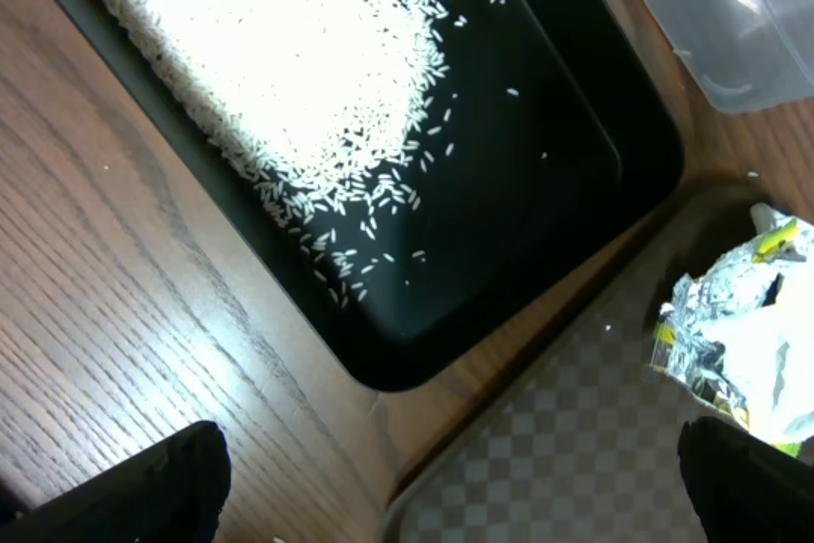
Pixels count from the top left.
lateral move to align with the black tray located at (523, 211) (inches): 1.5 to the right
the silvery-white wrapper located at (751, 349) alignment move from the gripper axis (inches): 6.1 to the right, 2.9 down
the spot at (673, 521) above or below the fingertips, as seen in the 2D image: below
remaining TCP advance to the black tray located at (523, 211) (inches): 6.7
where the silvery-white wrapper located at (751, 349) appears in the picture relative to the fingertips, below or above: above
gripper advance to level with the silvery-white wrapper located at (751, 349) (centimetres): 13.8
